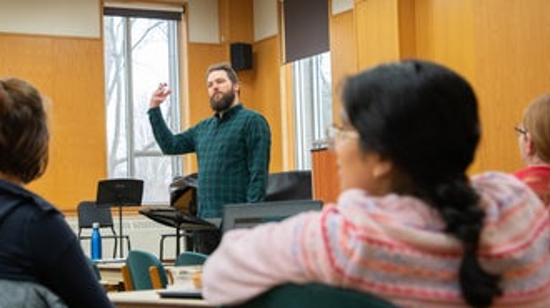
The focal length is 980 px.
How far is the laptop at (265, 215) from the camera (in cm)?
340.4
